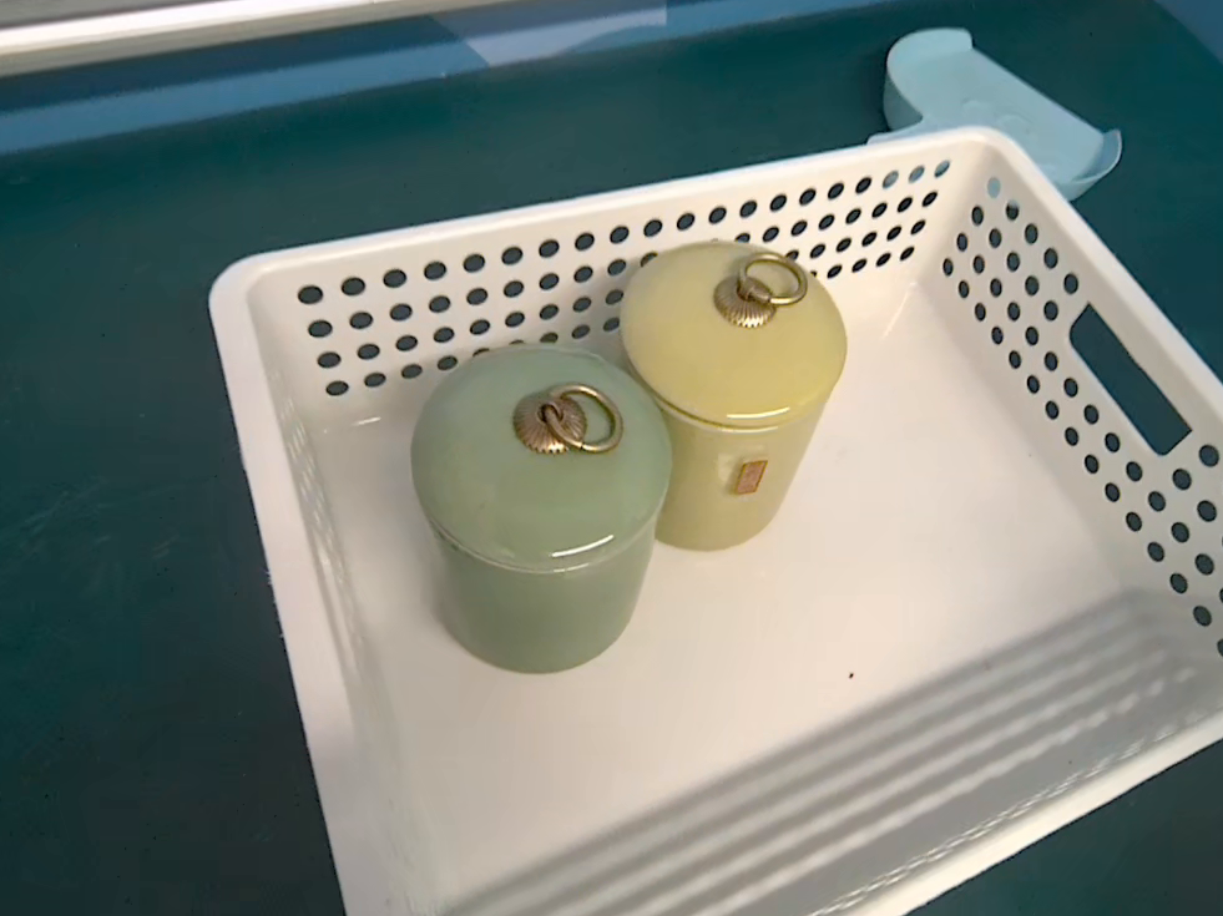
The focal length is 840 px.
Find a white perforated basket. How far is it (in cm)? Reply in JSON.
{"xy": [859, 616], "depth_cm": 33.5}
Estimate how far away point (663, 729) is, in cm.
30.0
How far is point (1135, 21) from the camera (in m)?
0.617
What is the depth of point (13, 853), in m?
0.253
